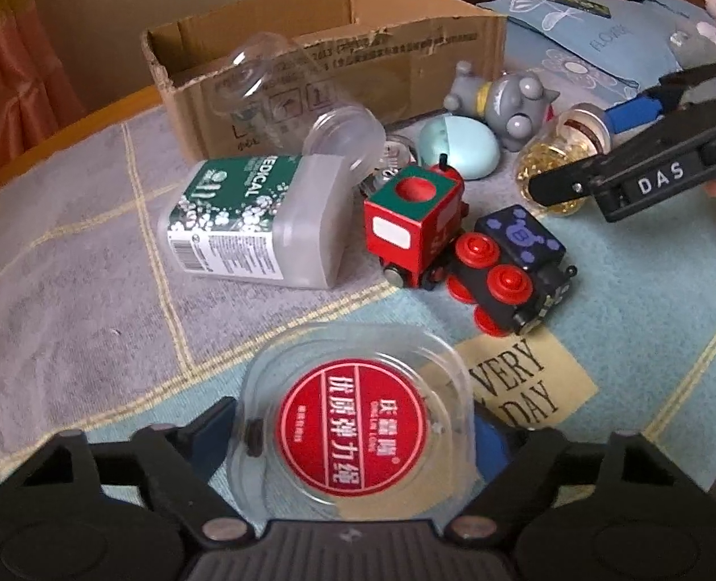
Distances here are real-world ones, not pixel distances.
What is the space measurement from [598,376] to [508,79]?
19.3 cm

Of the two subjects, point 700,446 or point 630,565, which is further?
point 700,446

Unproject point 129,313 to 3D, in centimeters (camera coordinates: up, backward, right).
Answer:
(-1.1, -19.5, -11.7)

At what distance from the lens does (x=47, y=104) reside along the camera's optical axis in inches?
19.87

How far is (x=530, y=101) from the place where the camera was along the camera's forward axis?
0.240 m

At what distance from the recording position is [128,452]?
0.080m

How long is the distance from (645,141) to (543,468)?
0.502ft

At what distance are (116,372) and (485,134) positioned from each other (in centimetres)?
24.7

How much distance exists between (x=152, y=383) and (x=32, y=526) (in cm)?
13.1

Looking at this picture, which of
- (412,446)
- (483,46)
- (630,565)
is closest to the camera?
(630,565)

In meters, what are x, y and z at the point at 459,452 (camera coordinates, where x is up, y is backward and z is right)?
(-0.044, -0.108, 0.028)

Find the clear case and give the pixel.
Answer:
(355, 423)

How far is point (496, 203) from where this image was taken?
0.773 feet

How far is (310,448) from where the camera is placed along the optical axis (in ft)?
0.360

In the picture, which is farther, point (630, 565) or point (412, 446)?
point (412, 446)

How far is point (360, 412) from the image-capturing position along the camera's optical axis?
0.116 meters

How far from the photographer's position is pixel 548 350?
174 mm

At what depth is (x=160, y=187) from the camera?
26.2cm
